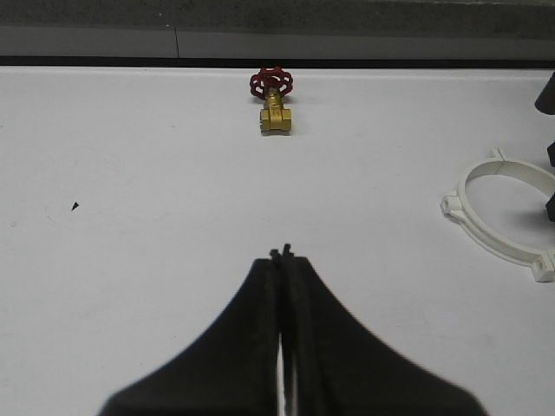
How much deeper does point <137, 67> sit in the image than point <468, 278> (inches)? Reply in plain English.
How much farther point <137, 67> is than point <468, 278> from the camera: 7.1 inches.
In terms of depth, which comes first from the camera: point <329, 371> or point <330, 149>? Reply in plain English.
Between point <330, 149> and point <329, 371>, the nearer to the camera turns out to be point <329, 371>.
What depth does the camera see point <456, 119> at (inches)? Reply in plain English.
The camera sees point <456, 119> at a depth of 20.7 inches.
What's the depth of point <432, 29> in this frame (inches)? Reply in plain English.
Looking through the camera, point <432, 29> is about 21.4 inches away.
Not the pixel distance, the real one: how far is point <456, 119> from point <330, 149> (inches)? Reply in plain English.
From point <456, 119> to point <330, 149> it is 6.8 inches.
